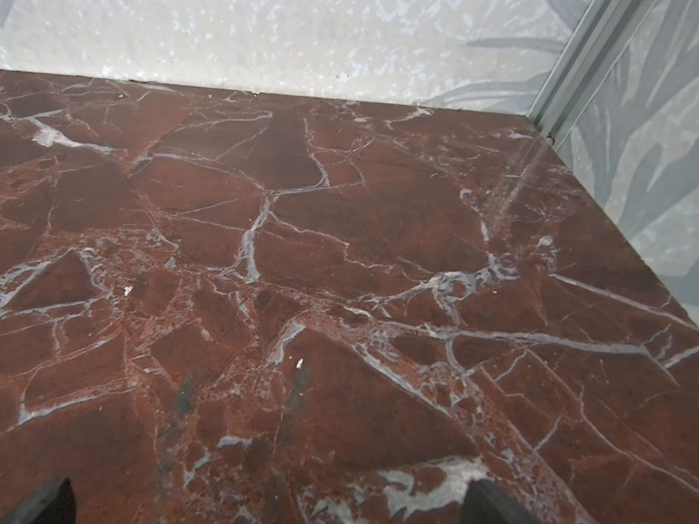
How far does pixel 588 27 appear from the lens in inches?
17.28

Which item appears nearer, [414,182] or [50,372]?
[50,372]

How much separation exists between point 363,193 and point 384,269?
7.2cm

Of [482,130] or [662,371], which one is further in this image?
[482,130]

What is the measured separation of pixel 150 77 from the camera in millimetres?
387

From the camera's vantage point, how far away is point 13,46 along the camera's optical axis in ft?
1.110

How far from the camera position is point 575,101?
0.467m

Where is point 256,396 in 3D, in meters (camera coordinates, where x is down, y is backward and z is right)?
(0.060, -0.182, -0.045)

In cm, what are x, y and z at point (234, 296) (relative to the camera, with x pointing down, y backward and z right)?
(1.8, -21.7, -6.6)

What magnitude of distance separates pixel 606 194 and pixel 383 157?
0.227 meters

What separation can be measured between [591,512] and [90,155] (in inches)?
13.73

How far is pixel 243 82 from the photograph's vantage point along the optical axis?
0.411m

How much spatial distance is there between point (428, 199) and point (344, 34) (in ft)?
0.644

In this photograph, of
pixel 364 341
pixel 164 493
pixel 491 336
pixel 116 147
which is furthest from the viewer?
pixel 116 147

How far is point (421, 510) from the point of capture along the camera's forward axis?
172 millimetres

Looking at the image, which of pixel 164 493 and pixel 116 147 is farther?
pixel 116 147

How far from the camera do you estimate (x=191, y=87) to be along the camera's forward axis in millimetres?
357

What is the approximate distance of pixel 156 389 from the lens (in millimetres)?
170

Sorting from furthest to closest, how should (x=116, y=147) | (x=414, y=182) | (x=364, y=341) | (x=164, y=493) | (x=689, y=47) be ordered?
1. (x=689, y=47)
2. (x=414, y=182)
3. (x=116, y=147)
4. (x=364, y=341)
5. (x=164, y=493)

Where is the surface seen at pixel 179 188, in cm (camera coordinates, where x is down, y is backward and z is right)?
(-4.9, -26.5, -12.1)

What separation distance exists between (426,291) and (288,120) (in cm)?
19.5

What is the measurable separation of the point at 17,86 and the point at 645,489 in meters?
0.494

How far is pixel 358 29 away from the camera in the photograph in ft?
1.330
